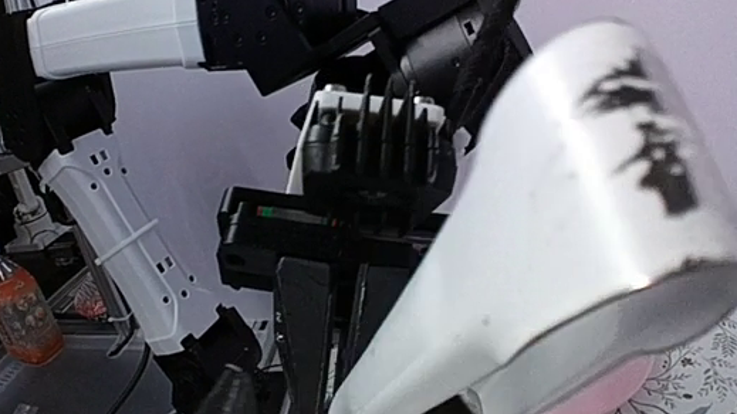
In the gripper's frame, where vertically is the pink plate at x=604, y=396 compared with the gripper's line of pointing (inches)? Answer in a sentence.
In the gripper's frame, the pink plate at x=604, y=396 sits relative to its pointing line, up or down, at 10.8 in down.
Compared with the jaws, is the pink plate at x=604, y=396 on the left or the right? Answer in a sentence.
Aligning the TCP with the pink plate at x=604, y=396 requires a shift to the right.
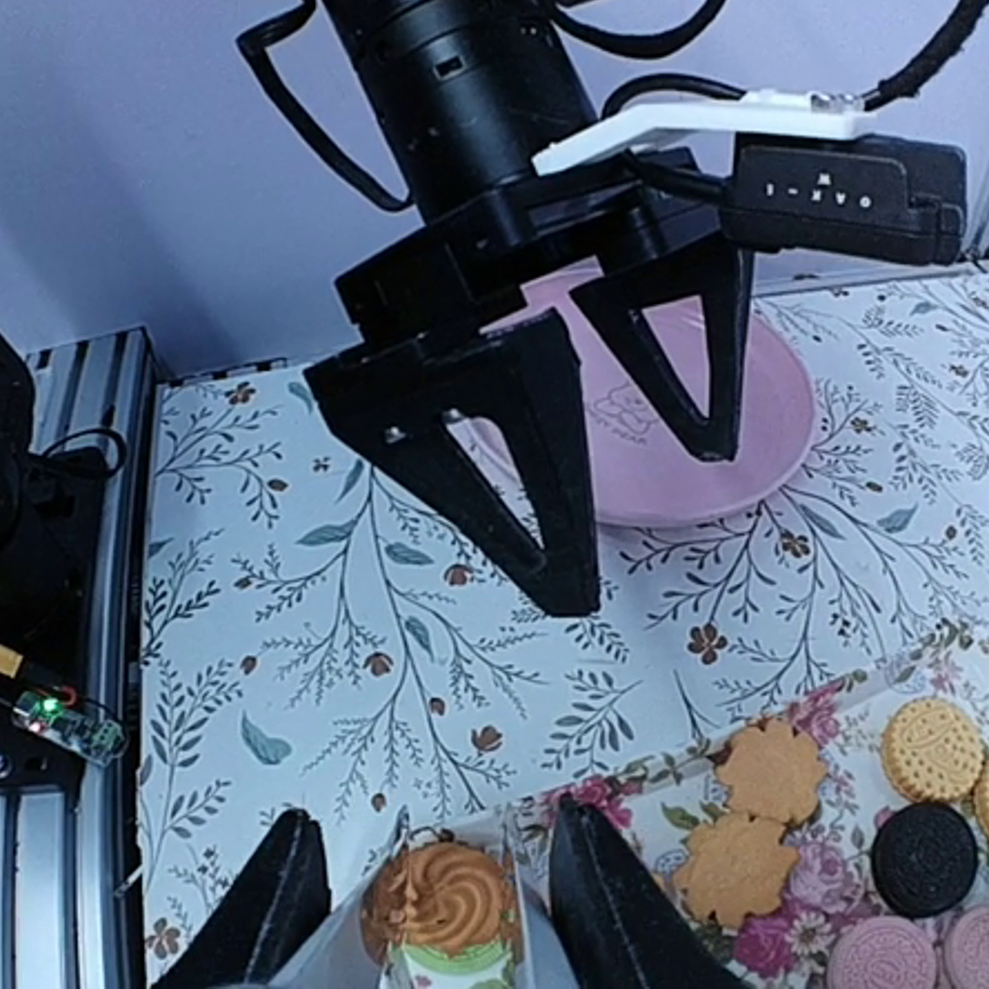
Compared with the jaws, is the pink plate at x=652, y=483 on the left or the right? Answer in a sentence.
Aligning the TCP with the pink plate requires a shift to the right.
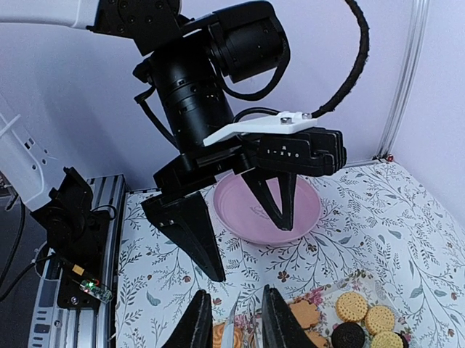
Compared with the jaws, is the flowered tray at x=360, y=282 on the left or the right? Answer in a sentence.
Aligning the TCP with the flowered tray at x=360, y=282 requires a shift to the right.
